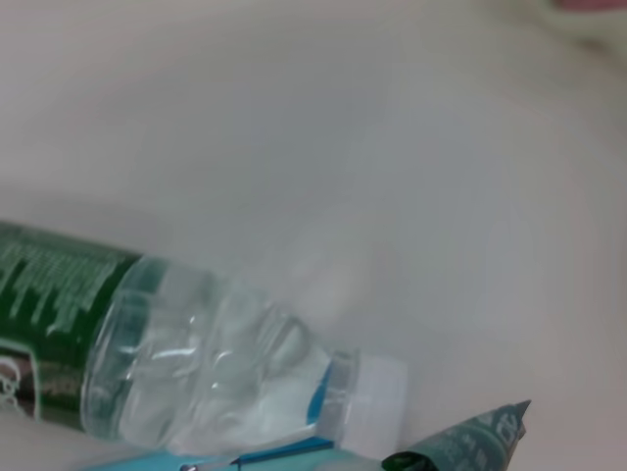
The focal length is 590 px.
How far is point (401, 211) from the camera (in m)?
0.26
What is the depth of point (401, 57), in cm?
28.3
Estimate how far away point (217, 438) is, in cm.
18.7
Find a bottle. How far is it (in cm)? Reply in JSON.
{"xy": [149, 352], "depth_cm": 18.0}
